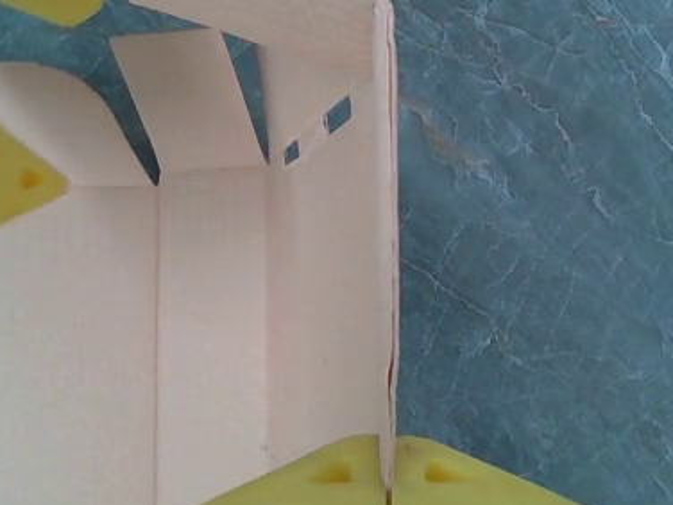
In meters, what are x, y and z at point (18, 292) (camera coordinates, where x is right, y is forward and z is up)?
(-0.096, 0.220, -0.012)

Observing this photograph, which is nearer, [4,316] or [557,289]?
[4,316]

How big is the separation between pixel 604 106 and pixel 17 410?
0.232m

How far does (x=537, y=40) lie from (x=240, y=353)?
165 millimetres

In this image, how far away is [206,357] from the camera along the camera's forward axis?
0.222 meters

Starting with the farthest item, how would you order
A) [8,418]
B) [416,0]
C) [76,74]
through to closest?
[416,0] → [76,74] → [8,418]

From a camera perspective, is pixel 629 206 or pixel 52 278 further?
pixel 629 206

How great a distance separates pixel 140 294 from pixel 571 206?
0.159 m

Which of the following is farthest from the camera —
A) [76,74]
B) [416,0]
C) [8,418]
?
[416,0]

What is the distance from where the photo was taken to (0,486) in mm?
213

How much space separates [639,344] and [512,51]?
0.405 ft

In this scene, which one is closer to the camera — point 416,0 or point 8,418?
point 8,418

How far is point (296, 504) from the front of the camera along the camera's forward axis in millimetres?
75

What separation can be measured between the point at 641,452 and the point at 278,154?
173 millimetres

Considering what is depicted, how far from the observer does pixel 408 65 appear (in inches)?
10.17

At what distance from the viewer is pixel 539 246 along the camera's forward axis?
10.18 inches

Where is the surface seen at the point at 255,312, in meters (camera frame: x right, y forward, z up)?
(-0.025, 0.222, -0.018)

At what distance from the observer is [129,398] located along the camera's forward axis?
22.1cm

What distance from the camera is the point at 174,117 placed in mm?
215

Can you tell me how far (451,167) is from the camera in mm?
257

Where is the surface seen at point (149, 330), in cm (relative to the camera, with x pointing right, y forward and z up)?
(-5.7, 22.3, -2.4)

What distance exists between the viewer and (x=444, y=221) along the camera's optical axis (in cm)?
25.4

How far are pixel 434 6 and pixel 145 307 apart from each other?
0.152m
